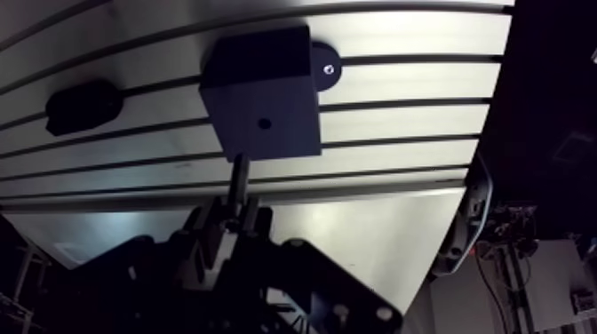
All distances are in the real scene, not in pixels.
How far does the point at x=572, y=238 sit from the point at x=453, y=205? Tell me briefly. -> ~3386 mm
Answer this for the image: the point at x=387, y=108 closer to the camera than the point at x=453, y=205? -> yes
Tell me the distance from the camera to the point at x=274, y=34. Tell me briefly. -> Looks like 245 mm.
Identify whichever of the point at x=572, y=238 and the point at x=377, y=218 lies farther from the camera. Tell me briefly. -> I think the point at x=572, y=238.
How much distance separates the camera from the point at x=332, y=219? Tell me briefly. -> Around 444 mm.
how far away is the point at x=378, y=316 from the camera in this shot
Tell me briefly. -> I'd say 92 mm.
